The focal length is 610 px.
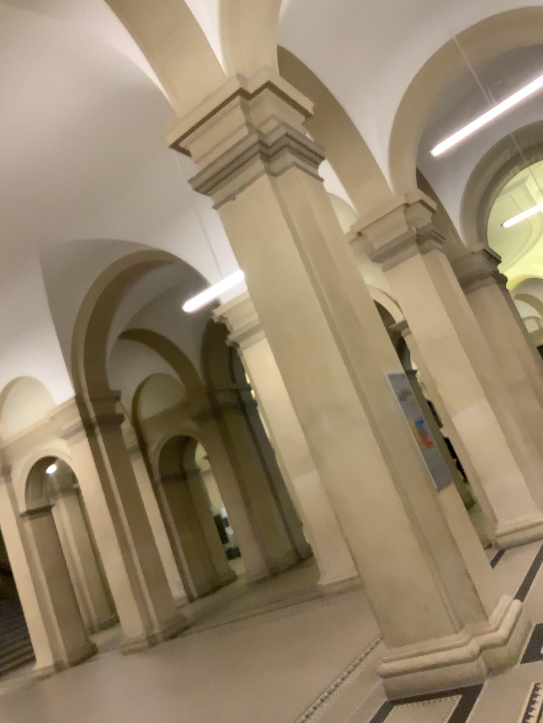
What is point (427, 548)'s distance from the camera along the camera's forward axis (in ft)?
13.8

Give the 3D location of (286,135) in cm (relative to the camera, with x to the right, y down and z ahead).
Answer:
(13, -179, 498)

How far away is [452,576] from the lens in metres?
4.20

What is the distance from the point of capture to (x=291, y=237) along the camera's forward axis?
15.6 ft

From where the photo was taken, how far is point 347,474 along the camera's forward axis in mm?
4426

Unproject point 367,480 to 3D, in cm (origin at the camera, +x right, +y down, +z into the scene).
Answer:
(70, 91, 436)

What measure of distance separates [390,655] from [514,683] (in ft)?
2.84

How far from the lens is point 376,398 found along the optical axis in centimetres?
448

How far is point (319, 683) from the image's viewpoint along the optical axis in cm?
485

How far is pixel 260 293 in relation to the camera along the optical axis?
4871mm

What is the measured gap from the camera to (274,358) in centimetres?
483

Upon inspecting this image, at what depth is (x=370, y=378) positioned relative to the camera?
4.52 meters

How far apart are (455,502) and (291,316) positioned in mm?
1875

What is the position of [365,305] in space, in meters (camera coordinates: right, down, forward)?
(0.76, -0.39, 4.86)

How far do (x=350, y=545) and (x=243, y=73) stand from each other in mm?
3767
